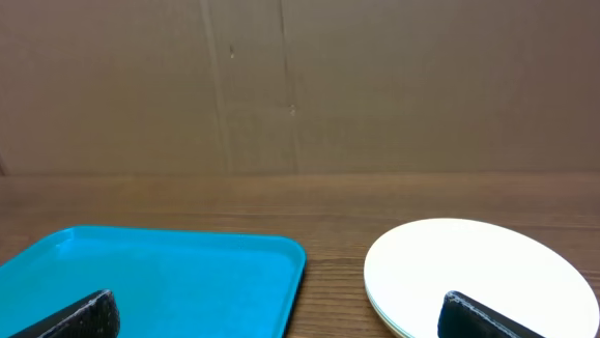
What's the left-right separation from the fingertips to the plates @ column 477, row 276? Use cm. right: 20.0 cm
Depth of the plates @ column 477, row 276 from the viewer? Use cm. 33.5 cm
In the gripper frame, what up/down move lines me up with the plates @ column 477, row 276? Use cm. down: 15.1 cm
